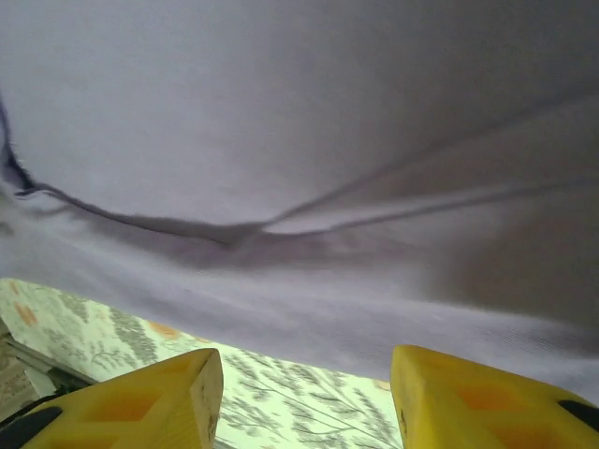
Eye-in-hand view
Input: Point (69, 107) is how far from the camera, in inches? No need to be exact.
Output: Maybe 8 inches.
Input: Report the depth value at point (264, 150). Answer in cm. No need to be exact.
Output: The camera is 13 centimeters from point (264, 150).
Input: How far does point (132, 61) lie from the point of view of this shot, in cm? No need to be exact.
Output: It's roughly 15 centimeters from the lens.
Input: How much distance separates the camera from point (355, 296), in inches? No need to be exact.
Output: 5 inches or so.
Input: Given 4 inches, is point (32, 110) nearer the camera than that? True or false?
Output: False.
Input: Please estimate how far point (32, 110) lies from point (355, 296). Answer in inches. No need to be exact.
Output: About 9 inches.
